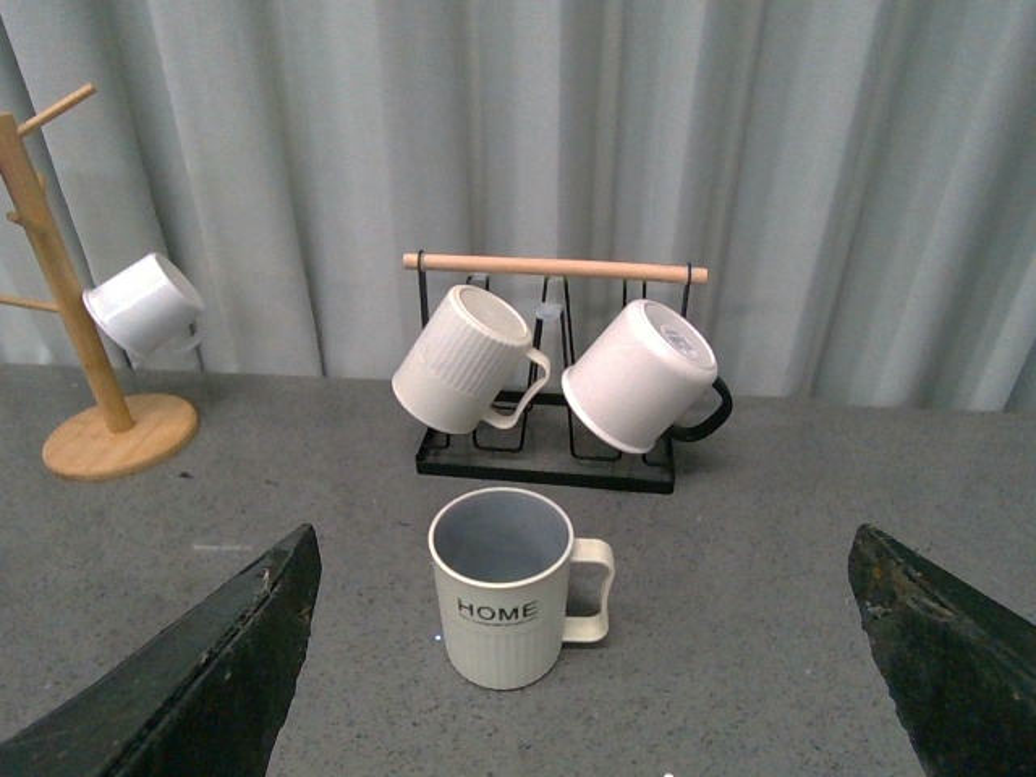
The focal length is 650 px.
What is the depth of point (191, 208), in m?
0.640
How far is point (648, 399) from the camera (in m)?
0.473
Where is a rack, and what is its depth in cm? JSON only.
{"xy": [547, 449], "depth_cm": 59.8}
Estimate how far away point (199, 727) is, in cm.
6.8
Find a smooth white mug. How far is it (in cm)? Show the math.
Position in the image: (649, 365)
Edge pixels: (603, 440), (702, 335)
Span in pixels = √((702 − 603)² + (440 − 335)²) = 144 px
Physical span ≈ 11.2 cm
Depth = focal length × physical span / span in pixels = 650 × 11.2 / 144 = 50.6 cm
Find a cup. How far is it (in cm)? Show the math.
Position in the image: (505, 546)
Edge pixels: (510, 487), (541, 676)
Span in pixels = √((541 − 510)² + (676 − 487)²) = 192 px
Physical span ≈ 11.5 cm
Depth = focal length × physical span / span in pixels = 650 × 11.5 / 192 = 38.9 cm
